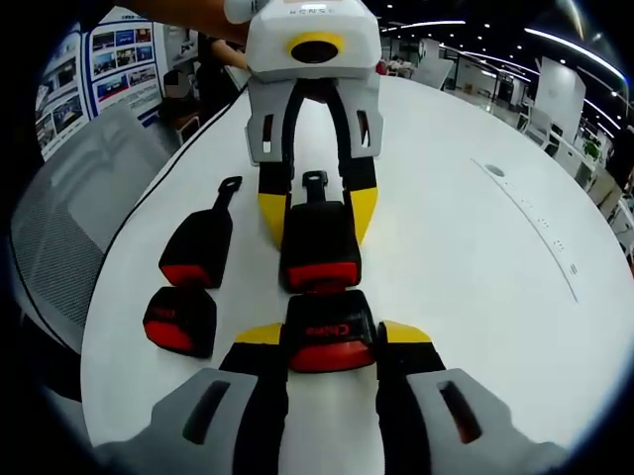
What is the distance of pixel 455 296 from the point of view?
128 mm

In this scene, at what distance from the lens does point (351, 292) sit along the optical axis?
4.71 inches

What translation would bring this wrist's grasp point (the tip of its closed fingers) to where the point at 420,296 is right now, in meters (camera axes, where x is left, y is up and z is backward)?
(-0.063, 0.018, -0.006)

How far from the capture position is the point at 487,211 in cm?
18.8

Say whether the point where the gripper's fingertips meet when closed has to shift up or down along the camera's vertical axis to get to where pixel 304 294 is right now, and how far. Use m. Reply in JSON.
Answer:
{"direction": "up", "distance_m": 0.025}

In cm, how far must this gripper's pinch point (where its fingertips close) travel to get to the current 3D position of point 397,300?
4.9

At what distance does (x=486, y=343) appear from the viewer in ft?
0.324

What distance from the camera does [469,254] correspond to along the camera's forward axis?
151 millimetres

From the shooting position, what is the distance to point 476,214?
0.608ft

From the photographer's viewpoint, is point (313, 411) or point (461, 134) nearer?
point (313, 411)

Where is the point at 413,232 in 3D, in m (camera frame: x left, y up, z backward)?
(-0.078, 0.001, -0.172)

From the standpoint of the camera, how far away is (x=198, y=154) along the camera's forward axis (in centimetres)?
31.8

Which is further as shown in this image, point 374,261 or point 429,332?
point 374,261

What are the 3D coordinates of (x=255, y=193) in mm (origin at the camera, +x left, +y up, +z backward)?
(75, 43, -218)

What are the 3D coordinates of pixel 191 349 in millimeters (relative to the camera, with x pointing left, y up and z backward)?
(78, -69, -91)

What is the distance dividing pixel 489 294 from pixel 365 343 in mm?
115

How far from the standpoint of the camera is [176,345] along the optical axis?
8.9 cm

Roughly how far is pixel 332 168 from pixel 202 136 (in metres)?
0.369

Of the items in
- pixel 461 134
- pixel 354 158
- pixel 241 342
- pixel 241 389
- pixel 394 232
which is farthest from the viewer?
pixel 461 134

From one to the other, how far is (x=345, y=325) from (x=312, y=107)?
0.518m

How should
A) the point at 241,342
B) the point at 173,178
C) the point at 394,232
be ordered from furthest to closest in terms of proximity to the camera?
the point at 173,178
the point at 394,232
the point at 241,342

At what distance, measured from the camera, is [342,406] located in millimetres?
87

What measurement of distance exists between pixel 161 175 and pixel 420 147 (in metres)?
0.444

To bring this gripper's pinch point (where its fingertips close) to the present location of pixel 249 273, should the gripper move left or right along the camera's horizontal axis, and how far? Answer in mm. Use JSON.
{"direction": "left", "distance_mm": 61}

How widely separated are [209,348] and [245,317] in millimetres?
34

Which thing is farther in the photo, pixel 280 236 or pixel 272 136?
pixel 280 236

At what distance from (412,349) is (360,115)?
0.465ft
